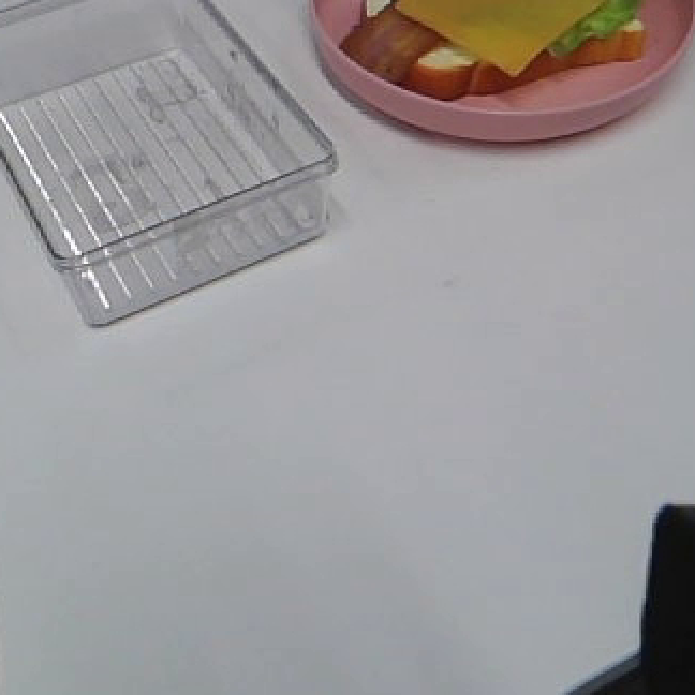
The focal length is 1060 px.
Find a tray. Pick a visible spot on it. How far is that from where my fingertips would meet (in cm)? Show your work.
Where the fingertips would meet: pixel (310, 587), depth ≈ 12.1 cm
Tray: pixel (166, 164), depth ≈ 53.9 cm
Ahead = object depth - fingertip depth = 53.9 - 12.1 = 41.8 cm
Right of the fingertips ≈ -7.4 cm
Down from the fingertips ≈ -10.6 cm
Total distance = √(ahead² + right² + down²) = √(41.8² + (-7.4)² + (-10.6)²) = 43.8 cm
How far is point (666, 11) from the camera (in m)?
0.580
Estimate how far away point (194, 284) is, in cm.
47.9
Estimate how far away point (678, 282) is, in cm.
47.5
